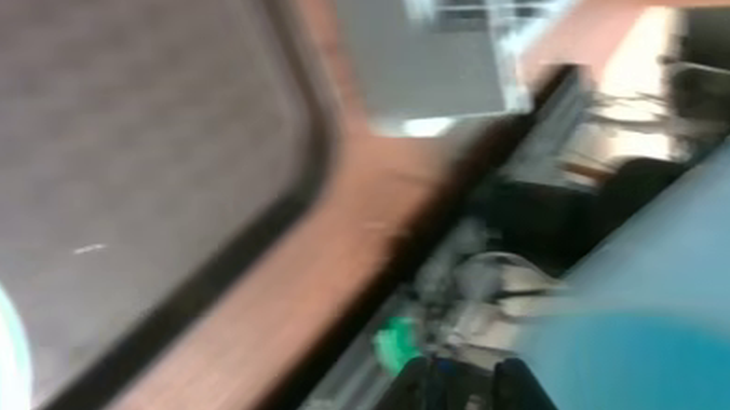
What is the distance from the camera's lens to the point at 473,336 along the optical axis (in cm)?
44.3

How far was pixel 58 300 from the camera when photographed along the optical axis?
245 mm

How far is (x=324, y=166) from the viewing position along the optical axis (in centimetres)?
32.8

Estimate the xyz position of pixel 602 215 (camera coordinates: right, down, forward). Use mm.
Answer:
(147, 7, 359)

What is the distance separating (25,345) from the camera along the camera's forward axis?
0.785 feet

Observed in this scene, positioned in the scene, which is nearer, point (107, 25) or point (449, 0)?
point (107, 25)

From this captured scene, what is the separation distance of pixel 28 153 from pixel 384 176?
198 millimetres

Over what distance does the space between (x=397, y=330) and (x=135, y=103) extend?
19.8 cm

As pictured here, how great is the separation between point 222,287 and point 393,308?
12.3 centimetres

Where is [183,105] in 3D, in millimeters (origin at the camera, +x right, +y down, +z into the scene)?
(-76, -43, 270)

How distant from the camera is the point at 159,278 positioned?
274mm

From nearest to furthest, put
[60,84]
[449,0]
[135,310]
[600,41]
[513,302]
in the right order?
[60,84] < [135,310] < [449,0] < [513,302] < [600,41]

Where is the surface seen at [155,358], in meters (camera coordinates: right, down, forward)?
(-0.087, 0.065, 0.278)

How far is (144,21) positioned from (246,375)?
0.175m

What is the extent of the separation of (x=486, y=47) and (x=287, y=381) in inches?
8.13

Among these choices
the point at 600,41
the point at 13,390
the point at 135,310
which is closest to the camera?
the point at 13,390

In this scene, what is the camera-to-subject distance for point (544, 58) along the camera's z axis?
522 mm

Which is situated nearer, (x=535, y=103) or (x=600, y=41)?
(x=535, y=103)

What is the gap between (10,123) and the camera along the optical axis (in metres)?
0.224

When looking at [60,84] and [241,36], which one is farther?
[241,36]

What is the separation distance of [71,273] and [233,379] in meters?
0.102

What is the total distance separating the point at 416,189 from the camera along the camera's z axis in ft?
1.335

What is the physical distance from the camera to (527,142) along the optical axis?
482mm
